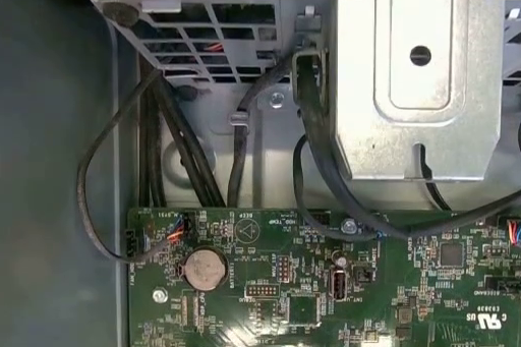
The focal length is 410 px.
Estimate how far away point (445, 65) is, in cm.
11.6
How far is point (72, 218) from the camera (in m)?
0.16
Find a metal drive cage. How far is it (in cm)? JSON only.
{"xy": [418, 83], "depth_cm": 11.6}
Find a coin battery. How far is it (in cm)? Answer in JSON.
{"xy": [206, 269], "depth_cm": 19.6}
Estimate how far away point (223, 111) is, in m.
0.21
